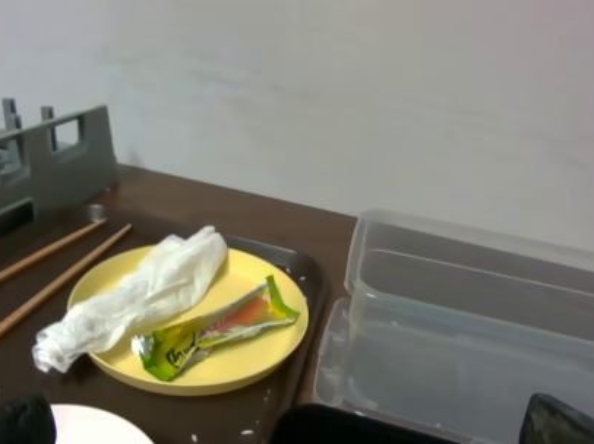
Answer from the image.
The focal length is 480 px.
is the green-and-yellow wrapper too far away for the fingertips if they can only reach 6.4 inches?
yes

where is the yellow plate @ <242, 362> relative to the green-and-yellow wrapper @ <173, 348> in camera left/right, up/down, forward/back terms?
right 1.9 inches, down 0.5 inches, forward 0.5 inches

